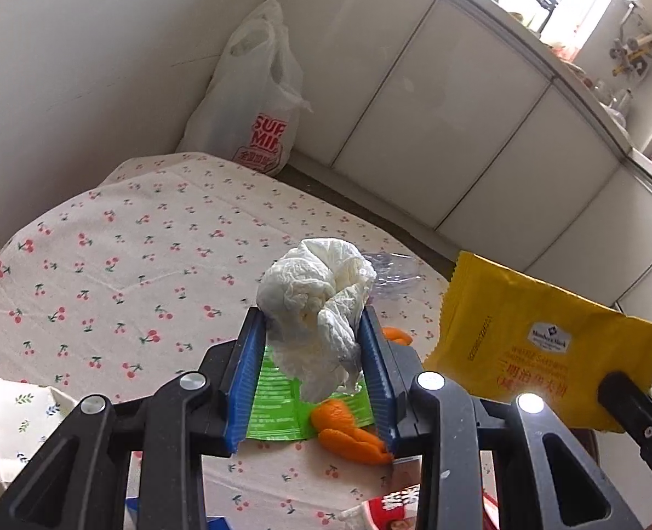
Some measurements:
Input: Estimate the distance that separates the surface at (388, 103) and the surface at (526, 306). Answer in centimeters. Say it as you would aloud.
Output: eighty-four centimetres
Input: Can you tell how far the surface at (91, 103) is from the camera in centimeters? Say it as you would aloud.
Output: thirty-eight centimetres
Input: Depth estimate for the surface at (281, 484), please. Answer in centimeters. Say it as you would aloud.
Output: twenty-three centimetres
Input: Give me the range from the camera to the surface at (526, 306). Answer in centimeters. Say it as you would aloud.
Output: fourteen centimetres
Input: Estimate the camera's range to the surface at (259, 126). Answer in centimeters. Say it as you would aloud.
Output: seventy-four centimetres
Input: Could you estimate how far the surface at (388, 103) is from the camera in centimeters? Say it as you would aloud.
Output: eighty-four centimetres
